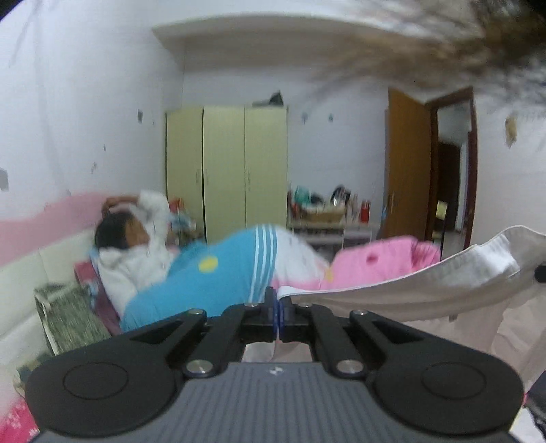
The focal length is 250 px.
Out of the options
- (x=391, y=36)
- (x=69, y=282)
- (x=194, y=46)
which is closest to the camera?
(x=69, y=282)

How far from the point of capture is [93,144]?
1024 millimetres

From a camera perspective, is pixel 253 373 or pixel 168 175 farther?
pixel 168 175

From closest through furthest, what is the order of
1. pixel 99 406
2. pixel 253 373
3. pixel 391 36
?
pixel 99 406 → pixel 253 373 → pixel 391 36

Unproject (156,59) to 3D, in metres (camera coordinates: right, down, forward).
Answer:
(-0.918, -1.294, 1.483)

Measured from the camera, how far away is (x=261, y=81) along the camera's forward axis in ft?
6.909

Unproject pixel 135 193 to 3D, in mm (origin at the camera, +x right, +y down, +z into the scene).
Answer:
(-922, -224, 1490)

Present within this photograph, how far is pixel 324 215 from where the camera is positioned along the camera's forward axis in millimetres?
2090

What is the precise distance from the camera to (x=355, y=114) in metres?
2.215

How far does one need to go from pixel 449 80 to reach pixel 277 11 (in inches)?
69.87

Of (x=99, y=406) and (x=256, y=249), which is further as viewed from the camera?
(x=256, y=249)

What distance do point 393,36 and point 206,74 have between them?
1.737m

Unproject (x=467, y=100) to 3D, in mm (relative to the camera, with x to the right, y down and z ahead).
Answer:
(1707, -1128, 1543)

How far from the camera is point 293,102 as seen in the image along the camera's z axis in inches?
85.26

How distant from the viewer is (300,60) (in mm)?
2071

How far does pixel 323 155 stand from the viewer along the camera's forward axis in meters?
2.280

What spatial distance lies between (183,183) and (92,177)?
899 millimetres

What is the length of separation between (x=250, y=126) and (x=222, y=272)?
143.5 cm

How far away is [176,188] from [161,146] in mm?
371

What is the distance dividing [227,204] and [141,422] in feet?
6.472

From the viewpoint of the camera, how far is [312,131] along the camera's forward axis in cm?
223.1

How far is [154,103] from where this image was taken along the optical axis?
1.599 metres
